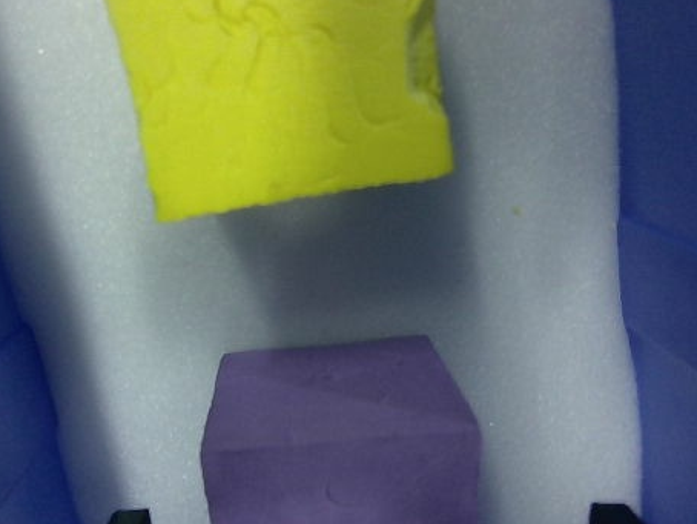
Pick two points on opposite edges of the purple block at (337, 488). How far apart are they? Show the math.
Real size ~ 5.8 cm
Opposite edges: (205, 491), (478, 486)
Apparent size = sqrt((478 - 205)**2 + (491 - 486)**2) = 273 px
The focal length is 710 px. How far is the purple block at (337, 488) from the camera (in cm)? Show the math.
Distance = focal length * real size / apparent size = 710 * 5.8 / 273 = 15.1 cm
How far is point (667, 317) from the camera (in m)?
0.18
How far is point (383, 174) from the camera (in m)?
0.13
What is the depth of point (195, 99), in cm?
13.0
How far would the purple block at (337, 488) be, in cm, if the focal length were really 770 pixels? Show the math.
Distance = focal length * real size / apparent size = 770 * 5.8 / 273 = 16.4 cm
